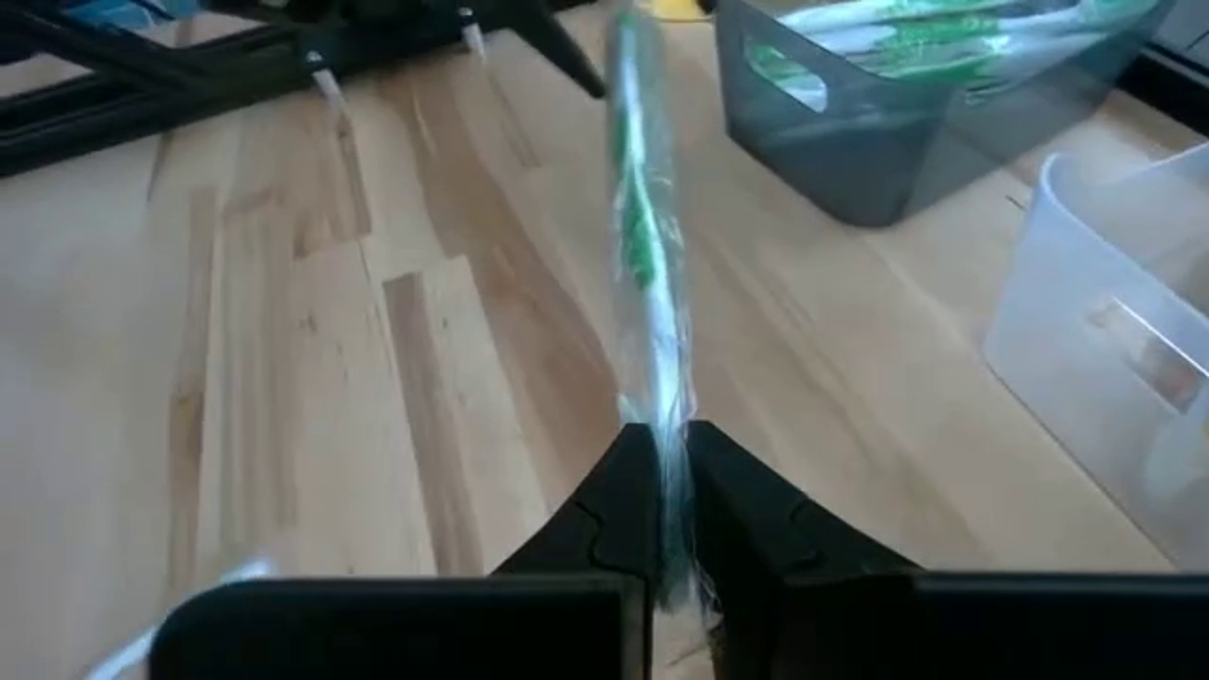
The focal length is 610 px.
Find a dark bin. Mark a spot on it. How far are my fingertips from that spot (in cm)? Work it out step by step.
Where the fingertips would meet: pixel (675, 445), depth ≈ 10.9 cm
Dark bin: pixel (903, 140), depth ≈ 24.8 cm
Ahead = object depth − fingertip depth = 24.8 − 10.9 = 13.9 cm
Right of the fingertips ≈ 10.7 cm
Down from the fingertips ≈ -10.0 cm
Distance = √(ahead² + right² + down²) = √(13.9² + 10.7² + (-10.0)²) = 20.2 cm
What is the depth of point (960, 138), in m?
0.26
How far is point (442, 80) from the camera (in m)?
0.42
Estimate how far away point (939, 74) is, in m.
0.30
